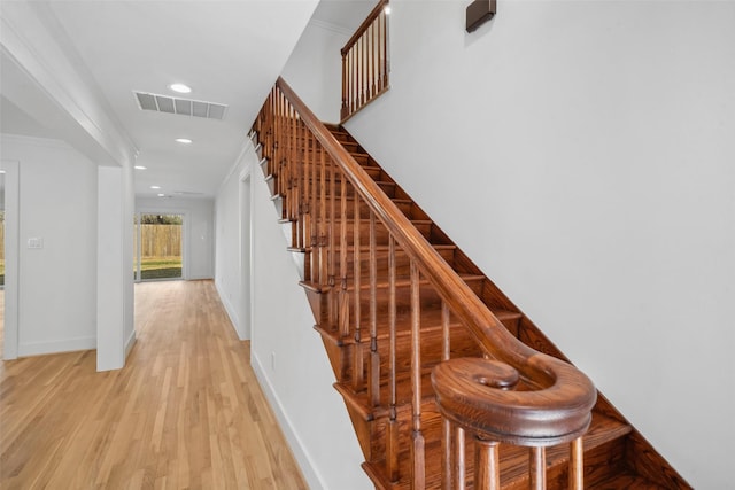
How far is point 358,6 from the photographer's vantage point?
3656 mm

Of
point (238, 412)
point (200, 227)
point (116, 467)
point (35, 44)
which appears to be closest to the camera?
point (35, 44)

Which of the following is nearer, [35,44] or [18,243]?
[35,44]

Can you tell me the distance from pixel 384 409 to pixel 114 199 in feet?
11.5

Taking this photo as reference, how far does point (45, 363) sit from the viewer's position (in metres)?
3.54

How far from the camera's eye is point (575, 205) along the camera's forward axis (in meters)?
1.56

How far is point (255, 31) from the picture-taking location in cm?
178

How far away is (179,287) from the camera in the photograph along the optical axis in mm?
8633

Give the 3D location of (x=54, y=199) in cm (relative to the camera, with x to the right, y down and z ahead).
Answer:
(-345, -51, 379)

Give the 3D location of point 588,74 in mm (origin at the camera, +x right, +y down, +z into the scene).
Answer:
(965, -747, 1504)

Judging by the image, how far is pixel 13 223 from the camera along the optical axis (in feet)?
11.8

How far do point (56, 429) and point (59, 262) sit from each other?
7.37 ft

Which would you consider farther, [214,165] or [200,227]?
[200,227]

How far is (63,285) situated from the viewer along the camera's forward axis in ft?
12.7

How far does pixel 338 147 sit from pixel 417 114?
127cm

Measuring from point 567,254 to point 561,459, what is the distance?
2.82 ft

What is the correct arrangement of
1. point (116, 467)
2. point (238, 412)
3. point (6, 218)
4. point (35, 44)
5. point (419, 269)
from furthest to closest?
point (6, 218), point (238, 412), point (116, 467), point (35, 44), point (419, 269)

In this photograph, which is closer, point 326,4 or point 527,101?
point 527,101

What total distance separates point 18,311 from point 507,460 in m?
4.87

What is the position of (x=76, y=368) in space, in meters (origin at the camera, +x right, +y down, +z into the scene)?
(-2.88, 1.23, 3.40)

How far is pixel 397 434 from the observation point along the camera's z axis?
3.60ft

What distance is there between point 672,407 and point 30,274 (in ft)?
17.5

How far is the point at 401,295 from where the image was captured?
6.07 feet
